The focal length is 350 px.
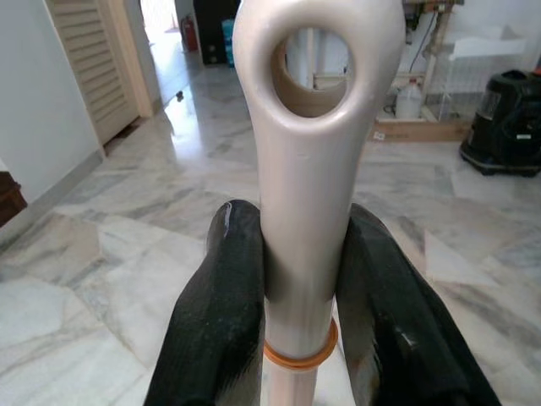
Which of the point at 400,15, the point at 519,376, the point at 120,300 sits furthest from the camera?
the point at 120,300

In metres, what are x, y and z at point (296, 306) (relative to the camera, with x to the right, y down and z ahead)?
(0.006, 0.027, 0.089)

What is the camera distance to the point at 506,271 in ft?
3.519

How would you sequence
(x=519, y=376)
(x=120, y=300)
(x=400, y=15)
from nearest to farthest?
(x=400, y=15) < (x=519, y=376) < (x=120, y=300)

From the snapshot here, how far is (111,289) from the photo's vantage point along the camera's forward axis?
3.647 feet

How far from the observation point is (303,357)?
0.106 m

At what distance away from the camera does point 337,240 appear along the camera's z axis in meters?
0.080

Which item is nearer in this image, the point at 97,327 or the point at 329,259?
the point at 329,259

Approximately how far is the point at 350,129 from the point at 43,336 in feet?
3.940

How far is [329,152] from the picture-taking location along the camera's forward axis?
0.063 m

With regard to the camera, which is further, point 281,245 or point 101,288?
point 101,288

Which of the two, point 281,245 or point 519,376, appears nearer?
point 281,245

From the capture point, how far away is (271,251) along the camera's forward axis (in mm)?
80

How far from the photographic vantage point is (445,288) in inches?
40.56

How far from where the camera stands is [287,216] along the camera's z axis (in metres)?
0.073

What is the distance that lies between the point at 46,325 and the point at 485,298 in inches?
50.18

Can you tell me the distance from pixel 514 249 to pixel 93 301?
1.371m

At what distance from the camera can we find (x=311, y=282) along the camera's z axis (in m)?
0.085

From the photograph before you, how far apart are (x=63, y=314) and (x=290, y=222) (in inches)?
47.36

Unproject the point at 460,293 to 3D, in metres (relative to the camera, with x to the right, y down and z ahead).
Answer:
(0.549, 0.271, 1.010)

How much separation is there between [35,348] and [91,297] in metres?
0.188

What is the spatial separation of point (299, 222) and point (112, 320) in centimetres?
110.2

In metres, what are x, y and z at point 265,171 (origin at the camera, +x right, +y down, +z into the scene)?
(-0.002, -0.006, 0.072)
